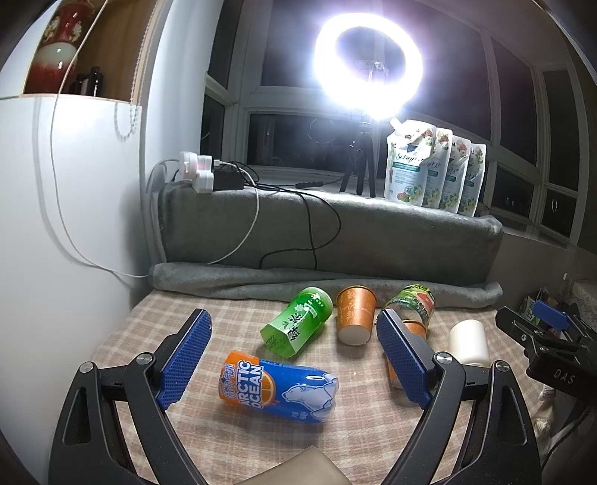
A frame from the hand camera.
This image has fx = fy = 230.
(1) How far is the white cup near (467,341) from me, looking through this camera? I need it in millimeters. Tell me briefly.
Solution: The white cup near (467,341) is at a depth of 250 millimeters.
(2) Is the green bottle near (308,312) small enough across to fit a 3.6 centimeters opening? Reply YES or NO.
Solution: NO
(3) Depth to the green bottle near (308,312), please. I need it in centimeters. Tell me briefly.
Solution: The green bottle near (308,312) sits 32.9 centimeters from the camera.
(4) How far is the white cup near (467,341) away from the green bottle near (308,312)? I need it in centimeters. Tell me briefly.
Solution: The distance from the white cup near (467,341) to the green bottle near (308,312) is 25.5 centimeters.
